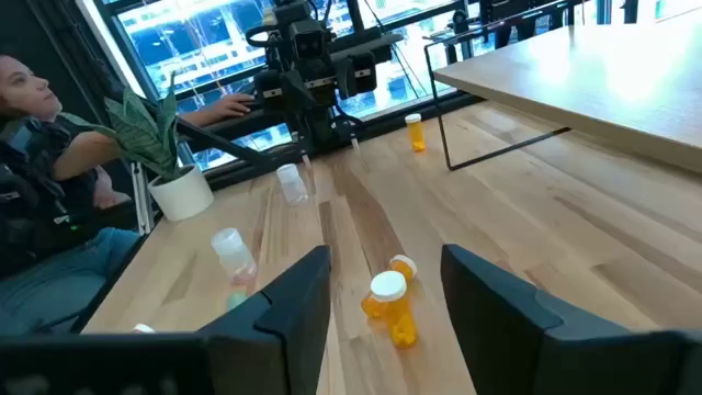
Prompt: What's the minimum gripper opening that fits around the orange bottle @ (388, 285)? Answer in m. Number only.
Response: 0.023

